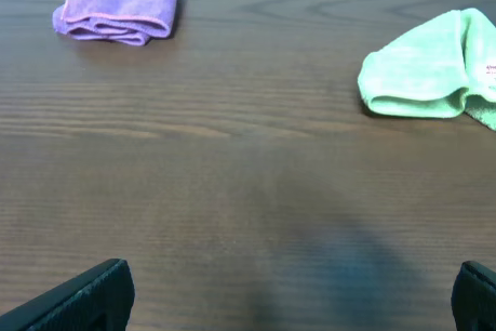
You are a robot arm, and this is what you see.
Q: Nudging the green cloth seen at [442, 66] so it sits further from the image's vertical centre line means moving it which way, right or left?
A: Right
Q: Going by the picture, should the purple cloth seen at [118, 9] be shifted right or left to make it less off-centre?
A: Right
